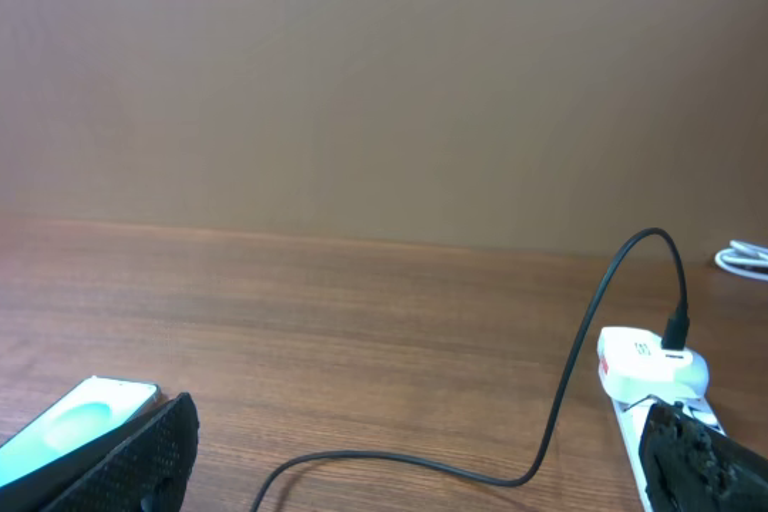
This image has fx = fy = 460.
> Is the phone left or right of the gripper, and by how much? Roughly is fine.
About 24 cm to the left.
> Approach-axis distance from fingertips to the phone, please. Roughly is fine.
Approximately 20 cm.
